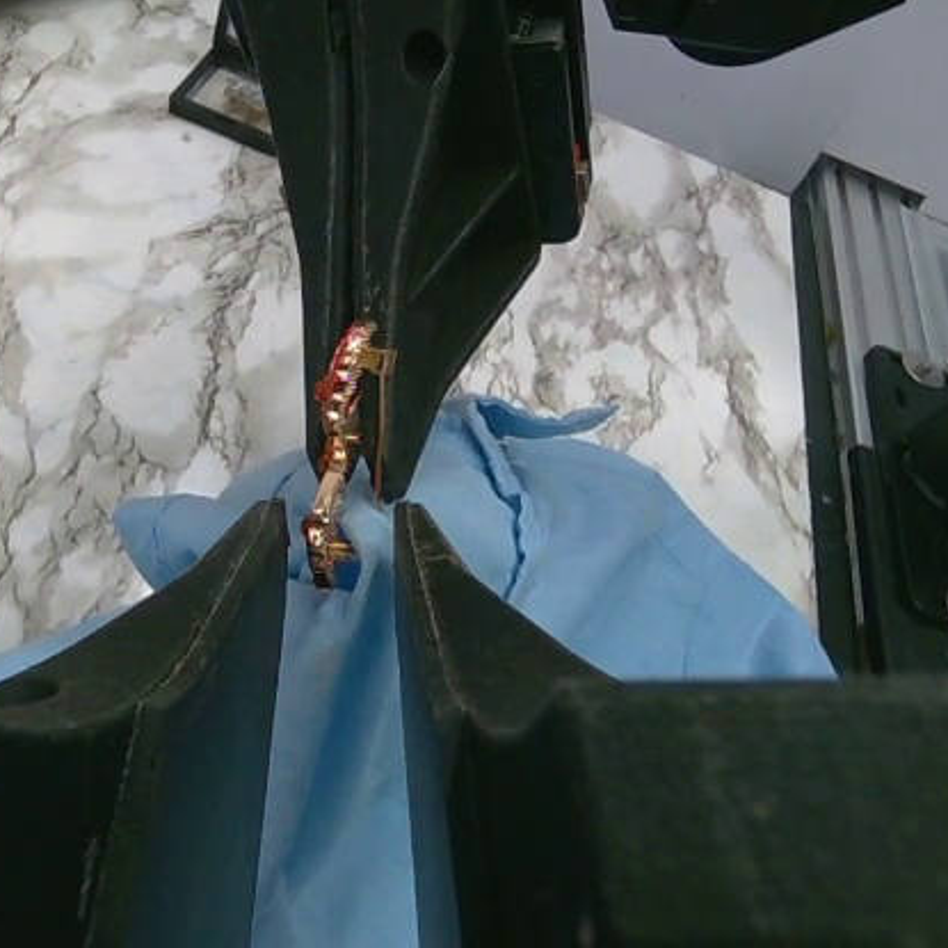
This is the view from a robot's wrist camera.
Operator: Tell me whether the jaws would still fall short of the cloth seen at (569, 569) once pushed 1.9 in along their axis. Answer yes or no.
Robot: yes
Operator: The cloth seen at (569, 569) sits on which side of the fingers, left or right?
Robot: Right for the cloth seen at (569, 569).
